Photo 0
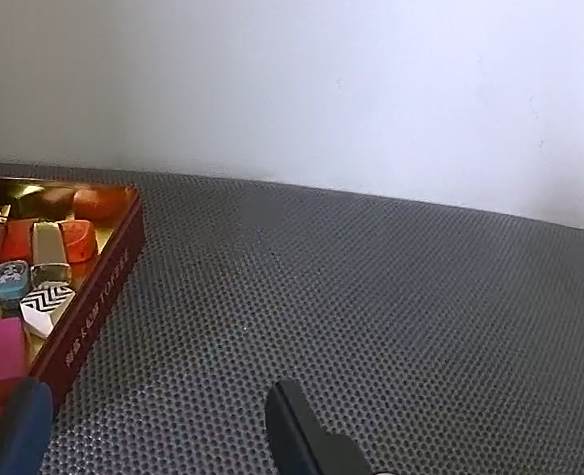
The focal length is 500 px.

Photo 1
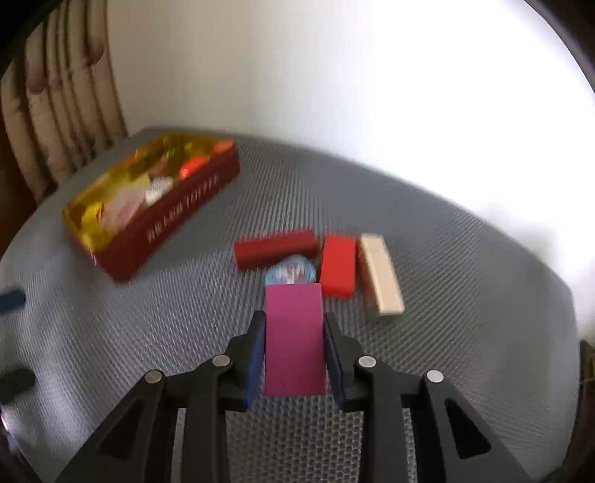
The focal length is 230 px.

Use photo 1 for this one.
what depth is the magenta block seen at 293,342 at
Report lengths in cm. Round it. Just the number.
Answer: 11
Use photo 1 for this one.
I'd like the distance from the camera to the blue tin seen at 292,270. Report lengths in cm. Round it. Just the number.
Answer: 21
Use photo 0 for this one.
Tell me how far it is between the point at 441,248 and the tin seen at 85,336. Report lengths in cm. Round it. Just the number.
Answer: 35
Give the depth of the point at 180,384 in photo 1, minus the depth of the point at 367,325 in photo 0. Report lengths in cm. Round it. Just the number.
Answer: -33
